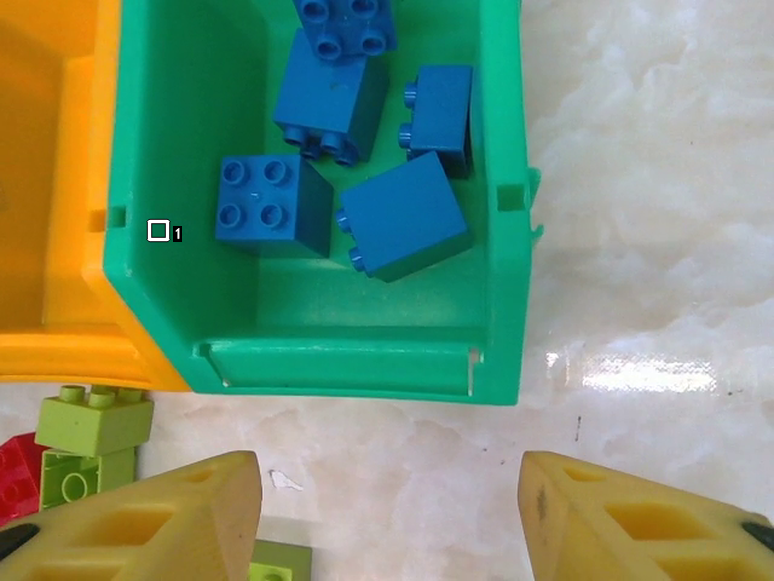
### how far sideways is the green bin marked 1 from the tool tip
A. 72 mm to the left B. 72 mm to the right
A. 72 mm to the left

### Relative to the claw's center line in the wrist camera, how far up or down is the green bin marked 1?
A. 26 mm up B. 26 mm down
A. 26 mm up

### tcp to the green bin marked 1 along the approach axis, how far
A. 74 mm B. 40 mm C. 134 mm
A. 74 mm

